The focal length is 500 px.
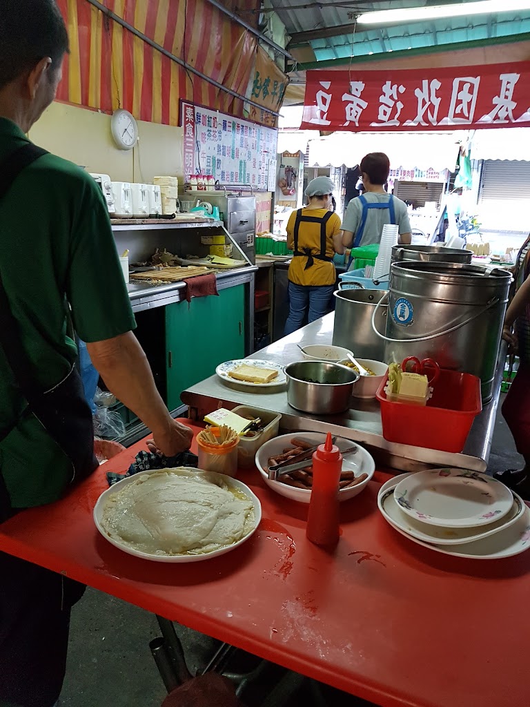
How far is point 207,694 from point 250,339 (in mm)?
4052

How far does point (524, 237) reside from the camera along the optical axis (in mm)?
11672

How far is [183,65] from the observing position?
4.88 metres

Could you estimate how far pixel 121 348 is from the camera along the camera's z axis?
121cm

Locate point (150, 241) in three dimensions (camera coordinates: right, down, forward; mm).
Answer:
(-1096, -1063, 4723)

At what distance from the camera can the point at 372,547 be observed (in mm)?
1198

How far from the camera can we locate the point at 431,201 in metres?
11.0

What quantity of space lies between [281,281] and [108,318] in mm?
5125

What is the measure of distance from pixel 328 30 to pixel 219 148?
7.85 ft

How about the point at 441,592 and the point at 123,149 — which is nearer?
the point at 441,592

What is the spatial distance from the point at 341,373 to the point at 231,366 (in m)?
0.48

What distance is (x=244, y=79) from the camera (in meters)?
5.91

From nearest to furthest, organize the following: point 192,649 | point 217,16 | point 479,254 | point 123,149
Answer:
point 192,649
point 123,149
point 217,16
point 479,254

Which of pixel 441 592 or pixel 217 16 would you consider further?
pixel 217 16

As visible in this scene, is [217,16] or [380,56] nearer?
[217,16]

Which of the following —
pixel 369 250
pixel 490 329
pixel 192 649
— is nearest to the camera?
pixel 490 329

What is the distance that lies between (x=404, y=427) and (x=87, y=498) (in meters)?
0.90

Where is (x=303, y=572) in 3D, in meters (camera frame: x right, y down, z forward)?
(0.09, 0.49, 1.10)

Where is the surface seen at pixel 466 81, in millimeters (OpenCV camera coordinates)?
(2169, -2925, 5320)

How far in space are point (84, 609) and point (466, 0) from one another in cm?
681

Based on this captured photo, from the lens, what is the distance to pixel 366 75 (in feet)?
18.4

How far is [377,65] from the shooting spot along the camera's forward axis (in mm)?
6715

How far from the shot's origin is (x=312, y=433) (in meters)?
1.60
